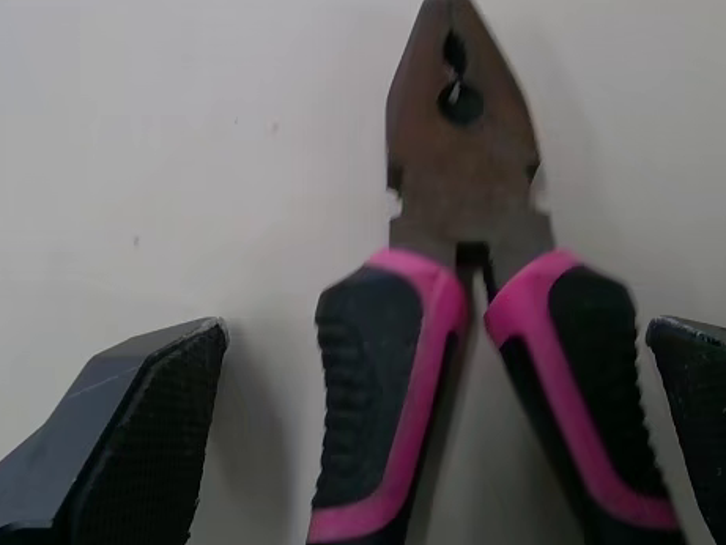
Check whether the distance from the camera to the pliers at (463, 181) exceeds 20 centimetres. no
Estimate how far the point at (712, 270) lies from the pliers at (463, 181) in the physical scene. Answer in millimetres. They're about 48 millimetres apart.
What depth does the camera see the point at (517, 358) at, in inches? The point at (517, 358) sits about 3.5 inches away.
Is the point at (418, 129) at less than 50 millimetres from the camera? no
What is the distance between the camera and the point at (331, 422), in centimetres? It's about 8.5 centimetres away.
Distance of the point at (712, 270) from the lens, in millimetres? Looks like 108 millimetres.
